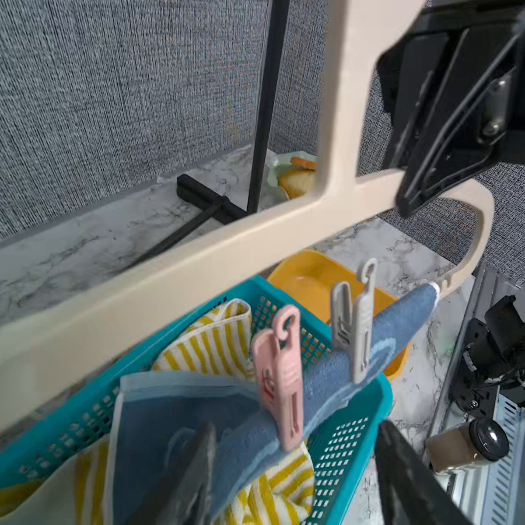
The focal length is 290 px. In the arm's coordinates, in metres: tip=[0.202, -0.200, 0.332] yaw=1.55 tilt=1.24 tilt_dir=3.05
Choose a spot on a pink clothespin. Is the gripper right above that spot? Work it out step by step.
Pink clothespin: pixel (278, 363)
Where the gripper would land: (266, 471)
Gap right in the picture ≈ -0.003 m
Gap up in the picture ≈ 0.028 m
Picture right, in the arm's axes = (cos(yaw), sin(yaw)) = (cos(1.55), sin(1.55)) = (0.021, 1.000)
Picture up, in the arm's axes = (-sin(yaw), cos(yaw)) = (-1.000, 0.021)
Move = gap right · picture right + gap up · picture up = -0.003 · (0.021, 1.000) + 0.028 · (-1.000, 0.021) = (-0.028, -0.002) m
New position = tip + move = (0.202, -0.200) + (-0.028, -0.002) = (0.174, -0.202) m
Distance to move = √((-0.028)² + (-0.002)²) = 0.028 m
Lined up (within 0.02 m)? 0.028 ≥ 0.02, so no
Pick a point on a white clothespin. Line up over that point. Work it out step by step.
White clothespin: pixel (350, 318)
Where the gripper would land: (266, 471)
Gap right in the picture ≈ 0.040 m
Gap up in the picture ≈ 0.065 m
Picture right, in the arm's axes = (cos(yaw), sin(yaw)) = (cos(1.55), sin(1.55)) = (0.021, 1.000)
Picture up, in the arm's axes = (-sin(yaw), cos(yaw)) = (-1.000, 0.021)
Move = gap right · picture right + gap up · picture up = 0.040 · (0.021, 1.000) + 0.065 · (-1.000, 0.021) = (-0.064, 0.041) m
New position = tip + move = (0.202, -0.200) + (-0.064, 0.041) = (0.138, -0.159) m
Distance to move = √((-0.064)² + 0.041²) = 0.076 m
Already lined up (within 0.02 m)? 0.076 ≥ 0.02, so no
